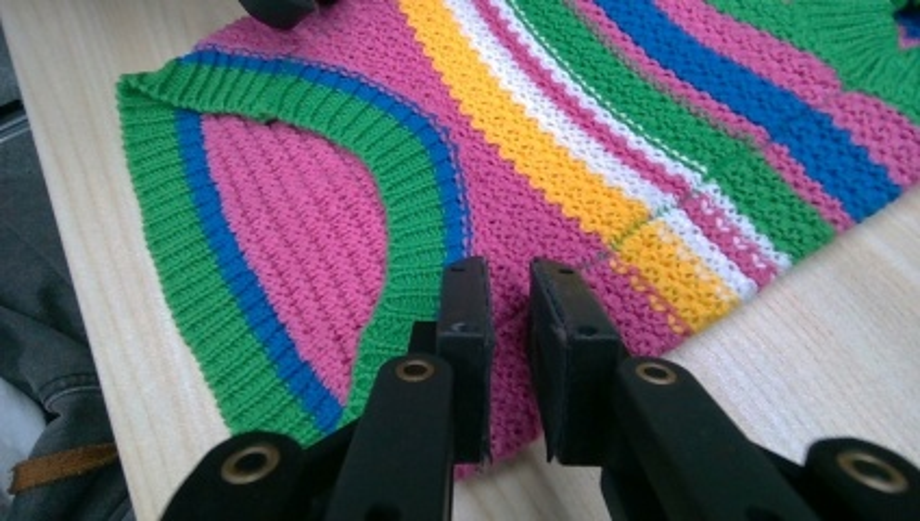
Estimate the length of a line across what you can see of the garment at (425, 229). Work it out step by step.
Real span ≈ 18.0 cm
Opposite edges: (146, 229), (847, 229)
Span in the image = 847 − 146 = 701 px
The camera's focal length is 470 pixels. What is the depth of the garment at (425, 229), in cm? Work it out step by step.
Depth = focal length × real span / span in the image = 470 × 18.0 / 701 = 12.1 cm
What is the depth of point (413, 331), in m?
0.082
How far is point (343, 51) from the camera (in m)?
0.147
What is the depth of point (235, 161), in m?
0.132
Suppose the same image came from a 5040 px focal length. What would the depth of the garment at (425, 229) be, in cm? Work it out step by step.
Depth = focal length × real span / span in the image = 5040 × 18.0 / 701 = 129.4 cm
